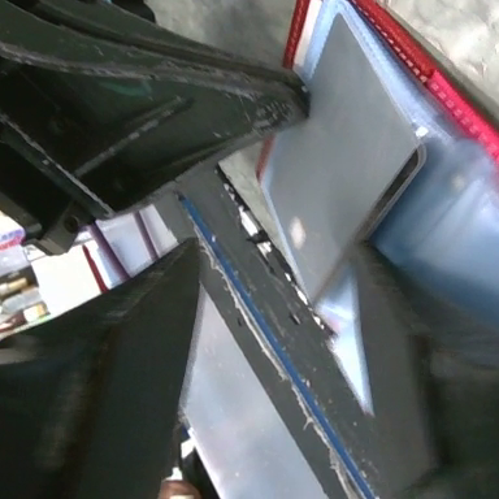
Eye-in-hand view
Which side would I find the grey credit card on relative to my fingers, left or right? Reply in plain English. With the gripper as reference, the grey credit card sits to the right.
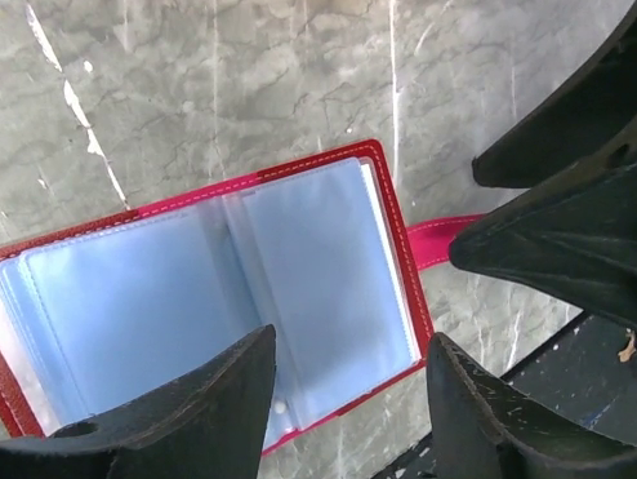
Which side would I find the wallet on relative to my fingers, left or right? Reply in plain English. With the gripper as reference, the wallet sits to the left.
